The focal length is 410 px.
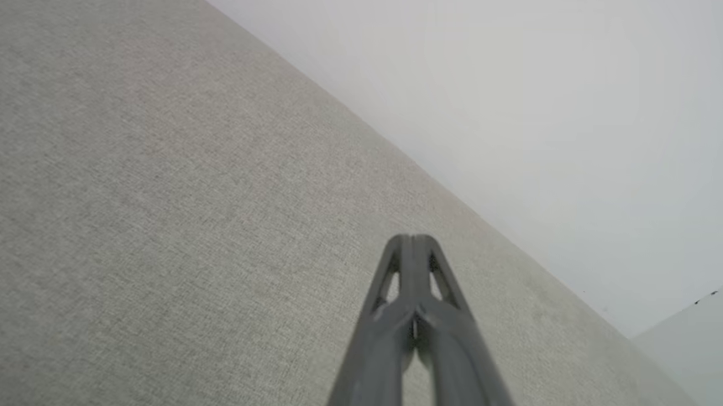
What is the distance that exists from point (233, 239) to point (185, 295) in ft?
0.138

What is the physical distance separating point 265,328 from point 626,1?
0.553 m

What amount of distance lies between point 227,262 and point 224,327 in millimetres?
36

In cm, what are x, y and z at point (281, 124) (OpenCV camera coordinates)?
(-6.2, -6.3, 33.8)

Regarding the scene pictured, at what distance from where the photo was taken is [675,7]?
458mm

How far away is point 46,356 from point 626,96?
2.127 feet

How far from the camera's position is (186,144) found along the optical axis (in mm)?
270

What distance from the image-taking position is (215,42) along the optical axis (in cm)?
37.1

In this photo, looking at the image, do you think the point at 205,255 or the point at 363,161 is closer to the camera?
the point at 205,255

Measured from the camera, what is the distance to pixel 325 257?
268mm

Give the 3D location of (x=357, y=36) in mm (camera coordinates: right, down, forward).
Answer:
(-5, -228, 559)

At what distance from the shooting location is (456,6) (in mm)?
512

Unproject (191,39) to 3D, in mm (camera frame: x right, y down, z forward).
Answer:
(-139, -136, 354)

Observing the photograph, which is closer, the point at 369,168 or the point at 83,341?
the point at 83,341

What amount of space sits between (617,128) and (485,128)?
0.193m

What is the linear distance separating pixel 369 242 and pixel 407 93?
1.161 ft

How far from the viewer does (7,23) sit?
0.844 ft

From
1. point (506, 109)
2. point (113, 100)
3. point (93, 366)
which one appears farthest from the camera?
point (506, 109)

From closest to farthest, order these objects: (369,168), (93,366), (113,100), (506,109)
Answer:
(93,366) → (113,100) → (369,168) → (506,109)

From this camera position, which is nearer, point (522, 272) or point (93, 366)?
point (93, 366)

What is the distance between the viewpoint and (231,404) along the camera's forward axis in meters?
0.191

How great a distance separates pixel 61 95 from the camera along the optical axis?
0.802 ft

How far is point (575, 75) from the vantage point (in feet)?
1.745
